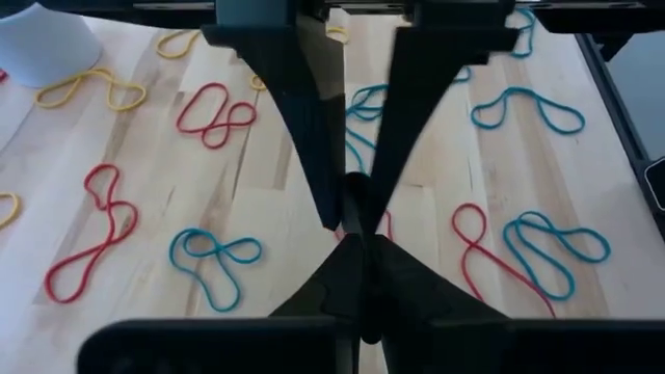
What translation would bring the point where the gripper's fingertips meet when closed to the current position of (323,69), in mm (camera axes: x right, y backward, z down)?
(-14, -1, -59)

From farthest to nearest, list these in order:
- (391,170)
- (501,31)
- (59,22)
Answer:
(59,22), (391,170), (501,31)

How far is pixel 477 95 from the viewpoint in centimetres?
35.4

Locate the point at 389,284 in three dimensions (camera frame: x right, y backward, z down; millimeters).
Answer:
(12, -78, 22)

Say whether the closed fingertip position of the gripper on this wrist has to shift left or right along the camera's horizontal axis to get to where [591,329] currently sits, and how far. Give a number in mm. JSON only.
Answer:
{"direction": "right", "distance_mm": 16}

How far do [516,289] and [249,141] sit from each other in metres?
0.26

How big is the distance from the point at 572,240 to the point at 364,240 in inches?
10.07

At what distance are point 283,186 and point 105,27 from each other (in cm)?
32.3

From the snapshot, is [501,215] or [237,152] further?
[237,152]

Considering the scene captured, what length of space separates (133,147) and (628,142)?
47.5 centimetres

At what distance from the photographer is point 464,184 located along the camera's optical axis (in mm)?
300

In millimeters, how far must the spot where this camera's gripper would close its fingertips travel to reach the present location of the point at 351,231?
15

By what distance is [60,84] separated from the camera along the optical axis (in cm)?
35.8

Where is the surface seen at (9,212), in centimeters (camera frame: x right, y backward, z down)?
(-27.9, -28.5, 1.9)

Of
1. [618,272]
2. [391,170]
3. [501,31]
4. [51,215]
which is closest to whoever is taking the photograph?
[501,31]

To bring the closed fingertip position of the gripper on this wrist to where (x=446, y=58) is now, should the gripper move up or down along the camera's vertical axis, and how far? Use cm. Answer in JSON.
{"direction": "up", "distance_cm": 5.2}

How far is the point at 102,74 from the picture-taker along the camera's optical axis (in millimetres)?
365

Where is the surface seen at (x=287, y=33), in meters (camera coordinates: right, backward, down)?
(-0.013, -0.089, -0.041)

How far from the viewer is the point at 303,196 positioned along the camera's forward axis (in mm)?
294

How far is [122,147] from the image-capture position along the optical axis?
0.32 meters

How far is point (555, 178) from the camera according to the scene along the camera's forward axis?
0.30m

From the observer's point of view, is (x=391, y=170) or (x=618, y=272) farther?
(x=618, y=272)

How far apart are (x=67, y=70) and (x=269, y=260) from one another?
0.31 metres

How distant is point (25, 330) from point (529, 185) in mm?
414

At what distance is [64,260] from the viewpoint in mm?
264

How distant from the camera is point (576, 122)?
1.100 feet

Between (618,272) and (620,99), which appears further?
(620,99)
